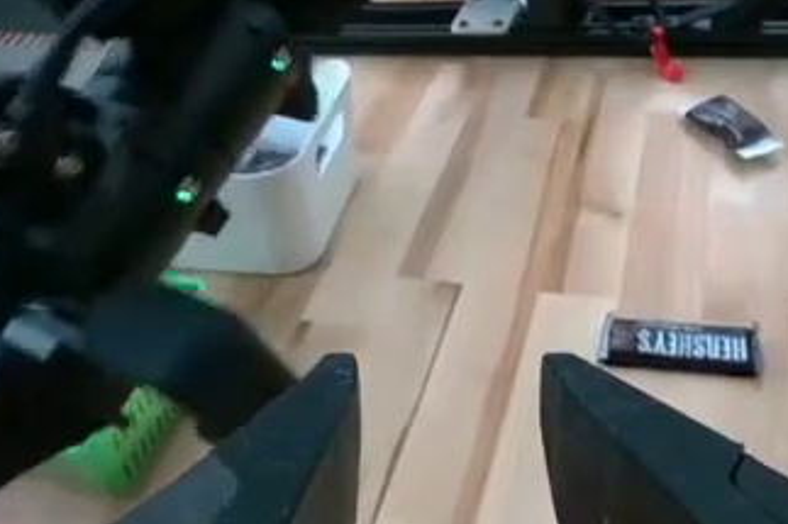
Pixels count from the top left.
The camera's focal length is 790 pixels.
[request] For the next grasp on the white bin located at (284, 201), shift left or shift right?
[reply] left
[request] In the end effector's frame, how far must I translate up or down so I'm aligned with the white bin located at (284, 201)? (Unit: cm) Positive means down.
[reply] 7.5
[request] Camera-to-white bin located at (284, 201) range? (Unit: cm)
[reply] 45.7
